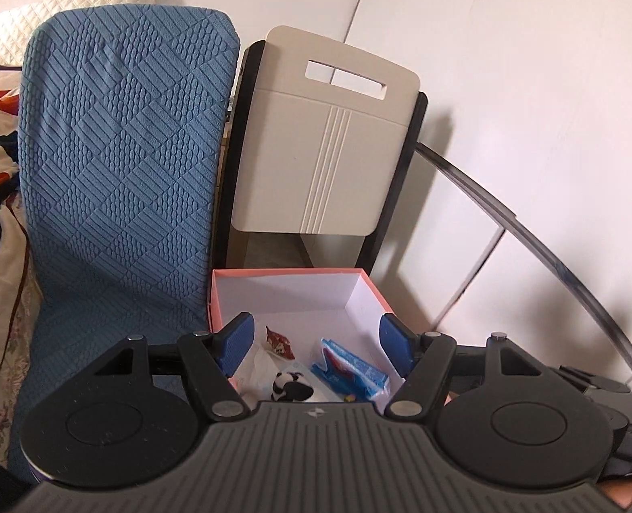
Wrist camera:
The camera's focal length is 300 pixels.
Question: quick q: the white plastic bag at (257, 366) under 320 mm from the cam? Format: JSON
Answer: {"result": false}

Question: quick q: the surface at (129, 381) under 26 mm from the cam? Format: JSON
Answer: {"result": false}

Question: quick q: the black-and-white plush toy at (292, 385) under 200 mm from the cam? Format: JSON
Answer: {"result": false}

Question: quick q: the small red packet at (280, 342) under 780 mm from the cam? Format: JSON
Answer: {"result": true}

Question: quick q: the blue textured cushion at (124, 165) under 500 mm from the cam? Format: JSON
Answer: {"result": true}

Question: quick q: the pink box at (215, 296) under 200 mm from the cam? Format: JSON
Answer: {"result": false}

